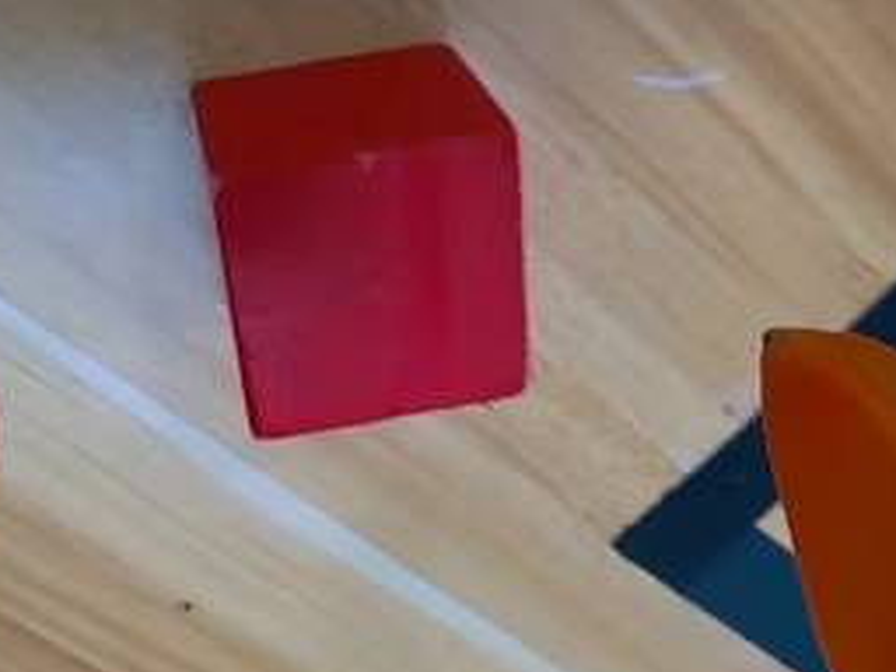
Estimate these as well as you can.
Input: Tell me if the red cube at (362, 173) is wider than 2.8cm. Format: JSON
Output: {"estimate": true}
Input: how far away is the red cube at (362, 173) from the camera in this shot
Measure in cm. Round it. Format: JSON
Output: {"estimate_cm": 17}
